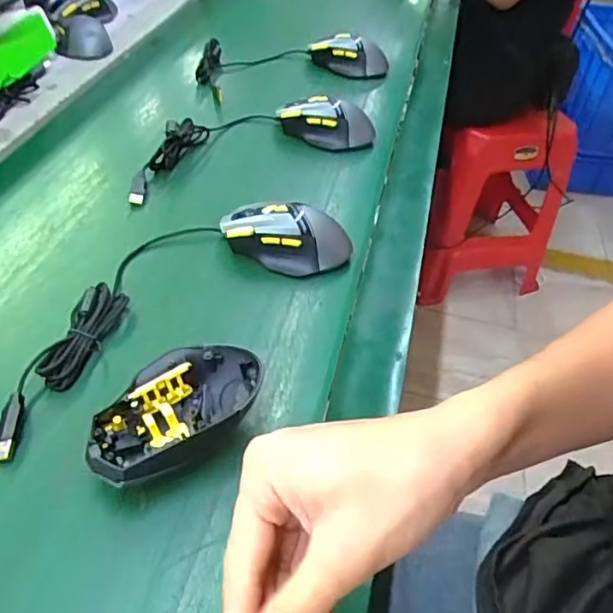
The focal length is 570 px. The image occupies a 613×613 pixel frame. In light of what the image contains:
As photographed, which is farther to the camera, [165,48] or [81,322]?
[165,48]

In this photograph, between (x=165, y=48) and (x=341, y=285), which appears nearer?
(x=341, y=285)

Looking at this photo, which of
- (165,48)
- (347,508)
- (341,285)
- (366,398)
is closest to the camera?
(347,508)

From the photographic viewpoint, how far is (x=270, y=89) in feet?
2.645

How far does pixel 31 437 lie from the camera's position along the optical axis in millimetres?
380

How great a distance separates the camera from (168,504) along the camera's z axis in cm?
35.9

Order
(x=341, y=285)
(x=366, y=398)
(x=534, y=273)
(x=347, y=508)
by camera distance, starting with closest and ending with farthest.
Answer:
1. (x=347, y=508)
2. (x=366, y=398)
3. (x=341, y=285)
4. (x=534, y=273)

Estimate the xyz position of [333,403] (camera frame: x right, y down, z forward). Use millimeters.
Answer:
(20, 72, 427)

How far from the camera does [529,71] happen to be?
1248 millimetres

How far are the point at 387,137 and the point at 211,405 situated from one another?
0.450 meters

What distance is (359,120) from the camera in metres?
0.670

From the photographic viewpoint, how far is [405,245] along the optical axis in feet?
1.815

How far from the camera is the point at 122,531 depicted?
349 mm

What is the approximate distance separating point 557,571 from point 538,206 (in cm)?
136.3

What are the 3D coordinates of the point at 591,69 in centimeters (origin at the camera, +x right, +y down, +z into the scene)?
(88.7, -73.8, 178.8)

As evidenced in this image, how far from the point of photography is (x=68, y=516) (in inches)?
13.95

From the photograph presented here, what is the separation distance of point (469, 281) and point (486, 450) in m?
1.381

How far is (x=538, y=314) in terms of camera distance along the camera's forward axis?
1610 mm

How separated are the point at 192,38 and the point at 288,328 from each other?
882 mm

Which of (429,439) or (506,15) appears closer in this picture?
(429,439)

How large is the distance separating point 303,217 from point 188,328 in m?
0.144

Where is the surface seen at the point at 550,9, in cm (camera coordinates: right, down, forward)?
(48.9, -59.6, 115.2)

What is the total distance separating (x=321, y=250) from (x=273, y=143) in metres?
0.206
